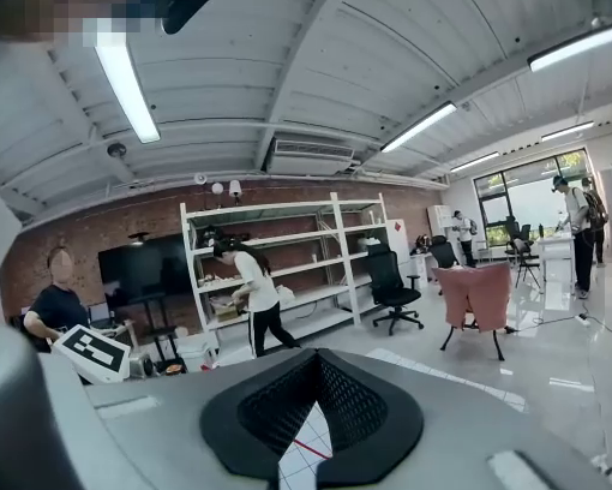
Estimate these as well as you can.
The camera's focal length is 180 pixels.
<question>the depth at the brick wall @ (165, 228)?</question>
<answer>Roughly 2.30 m</answer>
